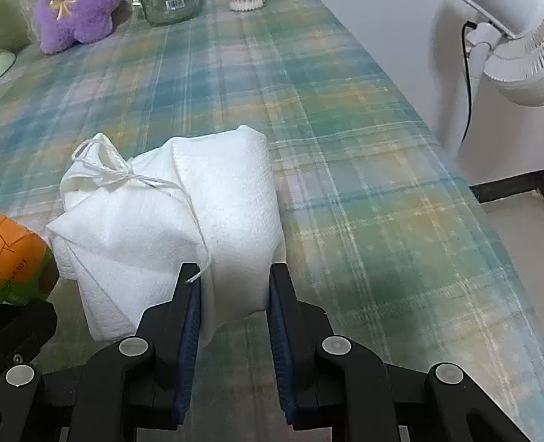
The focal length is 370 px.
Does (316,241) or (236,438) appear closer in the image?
(236,438)

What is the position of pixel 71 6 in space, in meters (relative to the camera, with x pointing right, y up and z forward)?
(-0.271, 0.291, 0.391)

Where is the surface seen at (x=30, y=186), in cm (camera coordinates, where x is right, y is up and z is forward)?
(-18.8, 2.3, 24.6)

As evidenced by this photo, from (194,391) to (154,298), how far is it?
57mm

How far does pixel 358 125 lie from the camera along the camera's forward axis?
0.827 ft

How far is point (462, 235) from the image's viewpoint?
185mm

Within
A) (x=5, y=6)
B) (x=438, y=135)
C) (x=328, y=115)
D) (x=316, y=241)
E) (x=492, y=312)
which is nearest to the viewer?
(x=492, y=312)

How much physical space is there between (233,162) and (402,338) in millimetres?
107

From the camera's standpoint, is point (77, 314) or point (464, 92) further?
point (464, 92)

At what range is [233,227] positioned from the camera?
115mm

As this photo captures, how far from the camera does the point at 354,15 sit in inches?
22.57

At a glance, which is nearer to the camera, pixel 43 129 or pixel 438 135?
pixel 43 129

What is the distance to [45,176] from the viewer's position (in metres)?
0.251

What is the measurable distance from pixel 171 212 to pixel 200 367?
8.0 cm

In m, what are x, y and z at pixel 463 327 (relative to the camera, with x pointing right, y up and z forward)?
(0.090, -0.051, 0.153)

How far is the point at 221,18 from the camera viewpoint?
16.67 inches

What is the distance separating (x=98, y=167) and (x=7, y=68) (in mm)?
529

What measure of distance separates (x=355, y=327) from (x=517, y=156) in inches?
42.77

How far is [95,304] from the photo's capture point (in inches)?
4.79

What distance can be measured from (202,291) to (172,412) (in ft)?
0.160

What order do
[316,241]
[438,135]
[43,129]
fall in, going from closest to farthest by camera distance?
1. [316,241]
2. [43,129]
3. [438,135]

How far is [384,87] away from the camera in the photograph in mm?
282

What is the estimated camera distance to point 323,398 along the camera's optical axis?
72 millimetres
